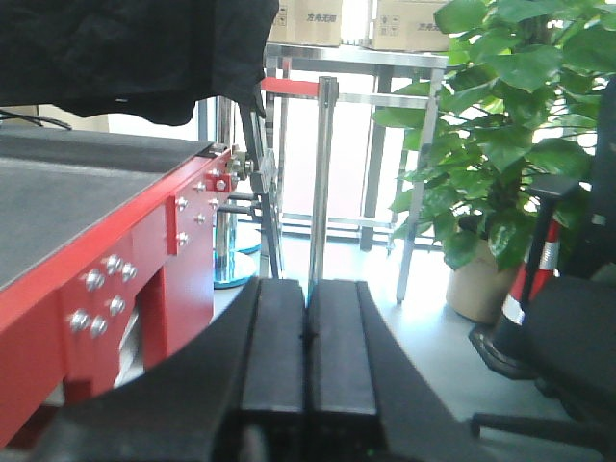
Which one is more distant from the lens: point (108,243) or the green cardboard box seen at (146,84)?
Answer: No green cardboard box in this image
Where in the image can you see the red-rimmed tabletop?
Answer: (68,203)
